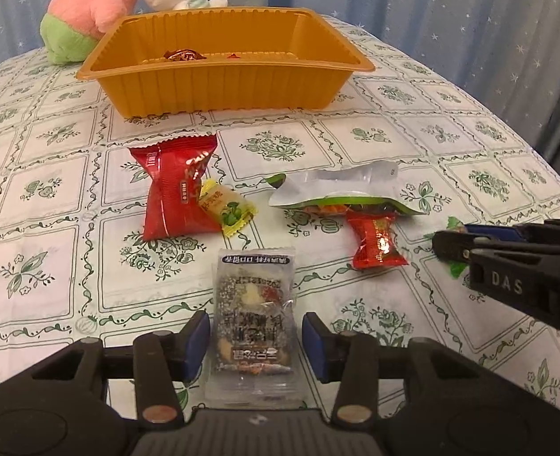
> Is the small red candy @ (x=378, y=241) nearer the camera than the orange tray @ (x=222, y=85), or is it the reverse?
the small red candy
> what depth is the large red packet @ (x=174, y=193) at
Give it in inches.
6.9 in
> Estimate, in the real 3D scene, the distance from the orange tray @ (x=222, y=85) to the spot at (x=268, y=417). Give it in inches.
10.9 in
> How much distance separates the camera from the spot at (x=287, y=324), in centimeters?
14.4 cm
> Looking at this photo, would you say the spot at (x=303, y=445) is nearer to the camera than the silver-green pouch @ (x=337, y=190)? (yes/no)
yes
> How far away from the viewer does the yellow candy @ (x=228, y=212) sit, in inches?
8.1 in
